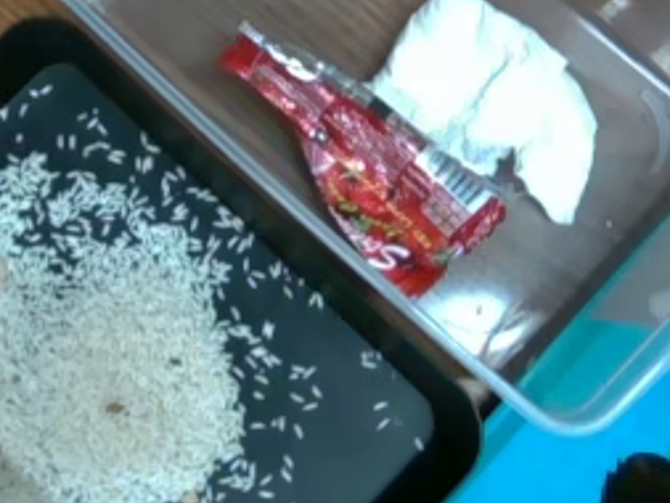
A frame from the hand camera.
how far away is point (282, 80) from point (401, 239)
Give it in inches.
~3.3 in
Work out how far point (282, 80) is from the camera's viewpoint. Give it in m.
~0.371 m
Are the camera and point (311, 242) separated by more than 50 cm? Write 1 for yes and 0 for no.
0
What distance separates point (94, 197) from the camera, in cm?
~39.5 cm
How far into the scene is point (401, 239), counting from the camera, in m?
~0.372 m
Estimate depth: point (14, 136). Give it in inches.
~15.5 in
